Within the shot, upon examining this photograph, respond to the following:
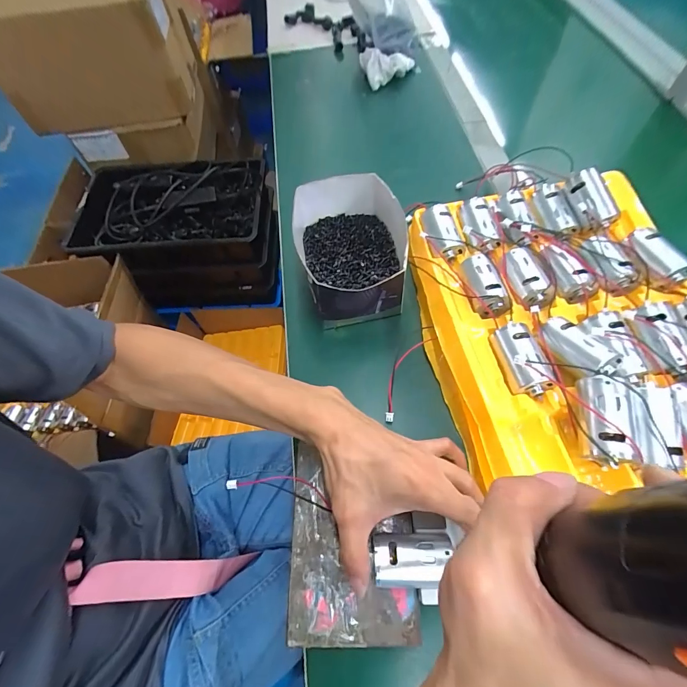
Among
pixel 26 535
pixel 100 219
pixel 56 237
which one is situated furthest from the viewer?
pixel 56 237

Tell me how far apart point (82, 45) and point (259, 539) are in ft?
2.962

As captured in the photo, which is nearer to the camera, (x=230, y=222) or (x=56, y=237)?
(x=230, y=222)

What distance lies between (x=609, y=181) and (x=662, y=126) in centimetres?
42.6

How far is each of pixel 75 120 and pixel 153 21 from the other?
0.288 m

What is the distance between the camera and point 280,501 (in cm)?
42.4

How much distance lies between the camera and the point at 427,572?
25.5 centimetres

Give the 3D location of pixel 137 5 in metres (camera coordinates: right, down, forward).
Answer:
(-0.341, -0.560, 0.592)

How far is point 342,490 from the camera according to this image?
0.838 feet

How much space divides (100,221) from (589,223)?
0.905 metres

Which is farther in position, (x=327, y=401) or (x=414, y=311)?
(x=414, y=311)

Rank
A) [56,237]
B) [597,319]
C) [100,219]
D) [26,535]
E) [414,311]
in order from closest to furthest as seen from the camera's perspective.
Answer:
[26,535], [597,319], [414,311], [100,219], [56,237]

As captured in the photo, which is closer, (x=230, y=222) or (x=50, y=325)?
(x=50, y=325)

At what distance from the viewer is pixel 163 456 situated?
1.545 ft

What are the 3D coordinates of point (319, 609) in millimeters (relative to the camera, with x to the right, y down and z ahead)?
(-18, 201, 270)

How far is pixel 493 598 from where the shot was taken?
4.44 inches

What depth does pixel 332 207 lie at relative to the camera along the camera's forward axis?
1.401 ft

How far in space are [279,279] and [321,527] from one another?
0.708 meters

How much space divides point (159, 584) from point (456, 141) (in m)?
0.900

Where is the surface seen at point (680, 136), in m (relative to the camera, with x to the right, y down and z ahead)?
(0.611, -0.375, 0.649)

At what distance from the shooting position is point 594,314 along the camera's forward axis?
317 mm

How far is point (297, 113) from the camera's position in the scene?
844 mm

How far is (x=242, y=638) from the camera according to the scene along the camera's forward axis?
0.356 m
